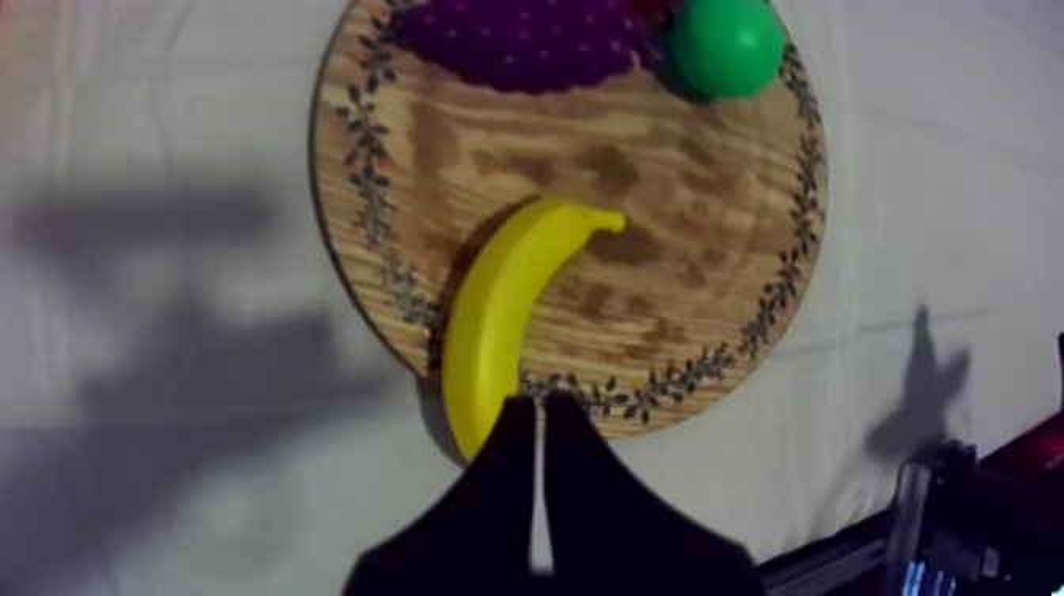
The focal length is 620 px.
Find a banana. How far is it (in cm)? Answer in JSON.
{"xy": [545, 232], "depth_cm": 29.4}
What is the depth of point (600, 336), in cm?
34.2
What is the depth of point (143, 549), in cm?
25.9
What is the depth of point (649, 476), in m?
0.36
